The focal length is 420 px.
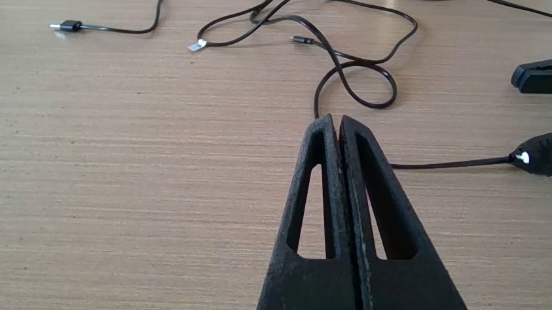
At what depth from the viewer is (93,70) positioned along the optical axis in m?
0.396

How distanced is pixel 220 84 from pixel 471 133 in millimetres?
216

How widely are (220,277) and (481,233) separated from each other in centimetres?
17.0

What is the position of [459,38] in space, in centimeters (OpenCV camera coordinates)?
(18.7, -11.8, 41.2)

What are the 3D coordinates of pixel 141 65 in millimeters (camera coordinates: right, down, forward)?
(-124, -84, 398)

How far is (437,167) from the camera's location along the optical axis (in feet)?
1.003

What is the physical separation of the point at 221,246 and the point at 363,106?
16.8 cm

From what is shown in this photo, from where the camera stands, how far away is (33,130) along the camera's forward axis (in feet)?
1.138

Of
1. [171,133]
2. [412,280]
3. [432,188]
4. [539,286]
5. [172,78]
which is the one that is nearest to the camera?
[412,280]

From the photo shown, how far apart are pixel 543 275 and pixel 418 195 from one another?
8.9cm

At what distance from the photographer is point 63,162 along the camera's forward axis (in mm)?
323

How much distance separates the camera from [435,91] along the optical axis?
1.188ft

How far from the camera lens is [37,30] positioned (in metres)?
0.444

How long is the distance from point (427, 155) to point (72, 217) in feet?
0.840

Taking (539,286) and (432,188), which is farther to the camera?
(432,188)

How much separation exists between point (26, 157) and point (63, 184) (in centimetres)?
4.5

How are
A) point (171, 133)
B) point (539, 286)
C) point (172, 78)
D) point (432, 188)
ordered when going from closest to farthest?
1. point (539, 286)
2. point (432, 188)
3. point (171, 133)
4. point (172, 78)

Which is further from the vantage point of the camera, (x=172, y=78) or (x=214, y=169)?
(x=172, y=78)

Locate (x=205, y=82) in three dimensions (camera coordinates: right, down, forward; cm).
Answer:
(-6.1, -6.5, 37.9)

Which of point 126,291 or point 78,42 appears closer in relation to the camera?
point 126,291

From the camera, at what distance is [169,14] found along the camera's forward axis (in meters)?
0.457

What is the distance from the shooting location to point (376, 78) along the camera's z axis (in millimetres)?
375

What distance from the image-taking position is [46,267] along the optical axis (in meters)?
0.266
